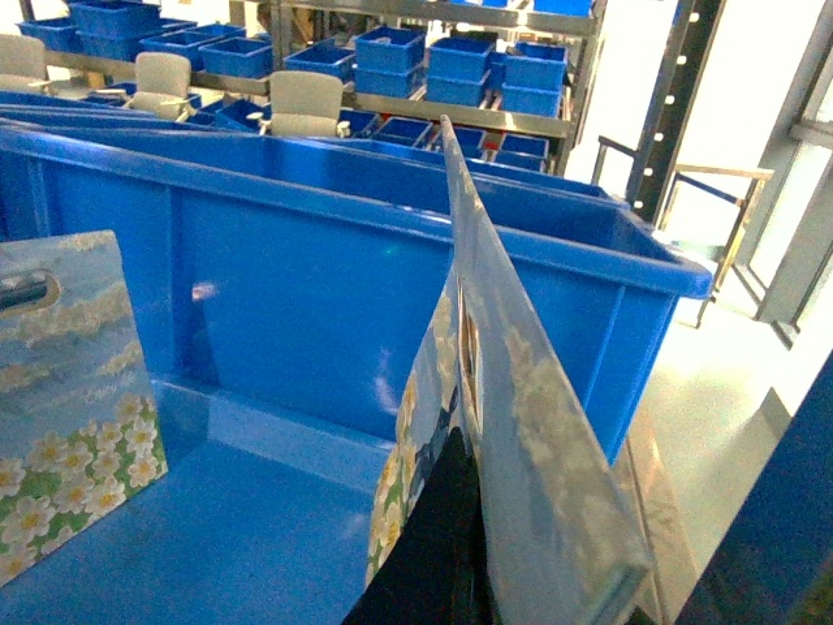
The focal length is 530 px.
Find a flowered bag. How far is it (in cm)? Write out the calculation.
Location: (80, 442)
Edges: (83, 235), (83, 529)
Size in the image = 529 - 235 = 294 px
Actual size ~ 15.7 cm
Distance from the camera = focal length * actual size / size in the image = 530 * 15.7 / 294 = 28.3 cm
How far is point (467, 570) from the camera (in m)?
0.067
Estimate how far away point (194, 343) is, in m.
0.374
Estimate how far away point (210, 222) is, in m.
0.336
